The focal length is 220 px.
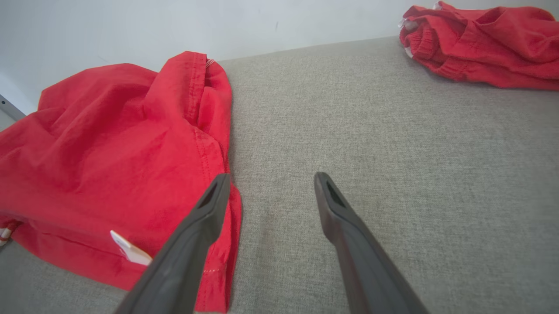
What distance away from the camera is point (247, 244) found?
143 millimetres

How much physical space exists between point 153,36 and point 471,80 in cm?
65.0

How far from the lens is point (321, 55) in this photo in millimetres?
294

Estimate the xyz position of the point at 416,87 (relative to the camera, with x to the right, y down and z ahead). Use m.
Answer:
(0.134, -0.065, 0.203)

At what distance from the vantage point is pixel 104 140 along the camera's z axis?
22.6 centimetres

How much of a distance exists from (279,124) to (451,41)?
6.69 inches

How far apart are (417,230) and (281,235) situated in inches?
3.28

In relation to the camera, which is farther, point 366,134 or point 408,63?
point 408,63

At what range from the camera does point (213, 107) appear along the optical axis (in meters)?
0.220

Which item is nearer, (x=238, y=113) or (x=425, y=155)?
(x=425, y=155)

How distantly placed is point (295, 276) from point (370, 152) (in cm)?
10.4

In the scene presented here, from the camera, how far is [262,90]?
0.259 meters

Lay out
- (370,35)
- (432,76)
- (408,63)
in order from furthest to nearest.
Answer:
1. (370,35)
2. (408,63)
3. (432,76)

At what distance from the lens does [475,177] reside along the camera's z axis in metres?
0.136

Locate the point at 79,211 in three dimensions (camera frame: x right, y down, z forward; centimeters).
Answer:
(-16.4, 4.6, 17.0)

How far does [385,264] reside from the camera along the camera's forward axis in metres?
0.063

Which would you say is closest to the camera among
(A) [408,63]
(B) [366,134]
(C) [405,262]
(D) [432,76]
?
(C) [405,262]

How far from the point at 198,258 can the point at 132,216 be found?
134 mm

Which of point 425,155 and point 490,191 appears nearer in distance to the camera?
point 490,191

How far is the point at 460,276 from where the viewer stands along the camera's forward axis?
0.106 m

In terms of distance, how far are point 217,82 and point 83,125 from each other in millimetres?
152

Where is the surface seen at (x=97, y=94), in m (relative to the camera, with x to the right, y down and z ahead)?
(-0.212, -0.071, 0.242)

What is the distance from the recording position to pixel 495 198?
4.93 inches
